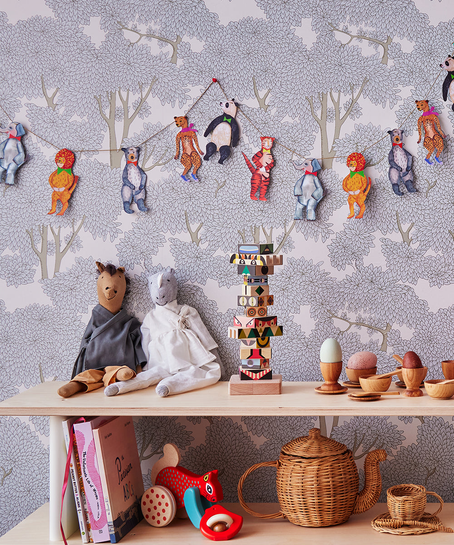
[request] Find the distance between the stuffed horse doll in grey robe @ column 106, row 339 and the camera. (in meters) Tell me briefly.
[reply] Roughly 1.64 m from the viewpoint.
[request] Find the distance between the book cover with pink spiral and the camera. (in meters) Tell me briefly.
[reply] Roughly 1.47 m from the viewpoint.
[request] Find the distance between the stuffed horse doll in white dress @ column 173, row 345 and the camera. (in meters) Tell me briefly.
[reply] Roughly 1.61 m from the viewpoint.
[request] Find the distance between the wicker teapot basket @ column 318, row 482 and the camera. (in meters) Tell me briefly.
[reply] Roughly 1.47 m from the viewpoint.
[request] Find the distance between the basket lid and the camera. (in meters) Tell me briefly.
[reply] Roughly 1.50 m from the viewpoint.
